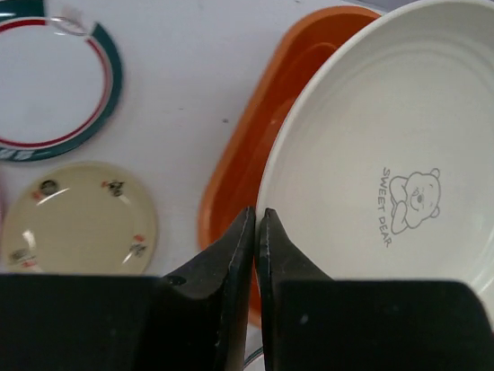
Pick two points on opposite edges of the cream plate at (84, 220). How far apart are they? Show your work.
Real size ≈ 15.0 cm
Edges: (5, 218), (155, 218)
Size in the image = 155 − 5 = 150 px
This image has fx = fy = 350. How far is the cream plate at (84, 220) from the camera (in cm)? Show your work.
Distance from the camera = focal length × real size ÷ size in the image = 350 × 15.0 ÷ 150 = 35.0 cm
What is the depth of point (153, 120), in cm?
42.0
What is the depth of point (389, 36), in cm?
15.4
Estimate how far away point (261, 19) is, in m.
0.476
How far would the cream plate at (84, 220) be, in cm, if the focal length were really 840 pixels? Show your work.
Distance from the camera = focal length × real size ÷ size in the image = 840 × 15.0 ÷ 150 = 84.0 cm
